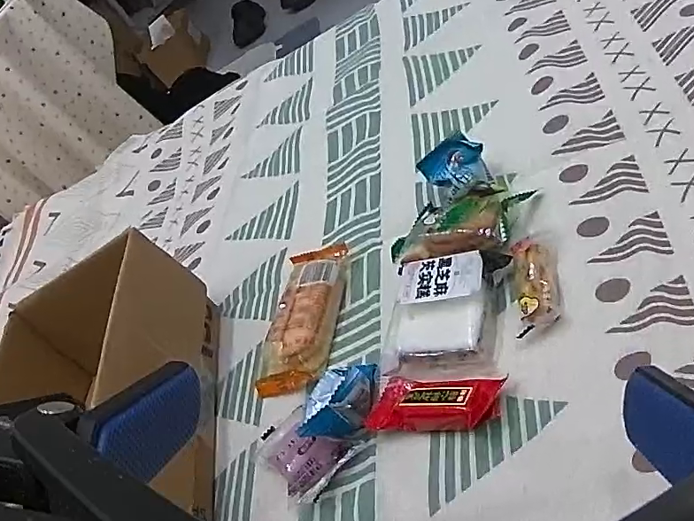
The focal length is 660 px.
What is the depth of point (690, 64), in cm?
38.7
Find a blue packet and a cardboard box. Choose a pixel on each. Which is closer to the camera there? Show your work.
Blue packet: pixel (339, 400), depth ≈ 32.0 cm
Cardboard box: pixel (127, 312), depth ≈ 37.2 cm
Compare the depths: 32.0 < 37.2
Closer: blue packet
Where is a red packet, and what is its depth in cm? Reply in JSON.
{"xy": [458, 403], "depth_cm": 30.0}
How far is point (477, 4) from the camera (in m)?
0.58
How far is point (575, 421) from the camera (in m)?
0.28
